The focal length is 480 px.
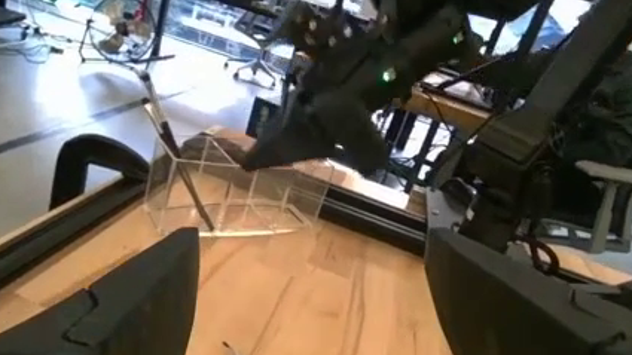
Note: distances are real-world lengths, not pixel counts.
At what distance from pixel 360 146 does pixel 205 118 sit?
122.78 inches

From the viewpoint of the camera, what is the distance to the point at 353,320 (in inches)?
16.33

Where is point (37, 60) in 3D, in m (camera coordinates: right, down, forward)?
(-2.120, -0.895, 3.459)

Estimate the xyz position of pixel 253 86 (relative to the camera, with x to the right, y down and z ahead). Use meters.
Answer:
(-0.553, -0.792, 4.166)

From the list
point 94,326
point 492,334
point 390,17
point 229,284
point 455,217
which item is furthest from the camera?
point 455,217

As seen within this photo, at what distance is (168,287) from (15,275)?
315 mm

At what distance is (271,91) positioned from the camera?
13.374 feet

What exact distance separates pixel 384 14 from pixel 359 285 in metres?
0.25

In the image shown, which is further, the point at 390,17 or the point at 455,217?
the point at 455,217

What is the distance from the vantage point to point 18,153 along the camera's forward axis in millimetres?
2162

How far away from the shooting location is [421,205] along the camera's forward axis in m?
0.68

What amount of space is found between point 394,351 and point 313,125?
19.3 centimetres

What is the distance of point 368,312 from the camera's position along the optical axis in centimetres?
43.4

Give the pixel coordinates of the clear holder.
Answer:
[238, 193]

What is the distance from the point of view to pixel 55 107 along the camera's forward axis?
2795 mm

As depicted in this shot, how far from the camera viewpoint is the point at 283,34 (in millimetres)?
353

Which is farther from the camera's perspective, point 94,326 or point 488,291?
point 488,291

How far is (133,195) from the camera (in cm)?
46.5
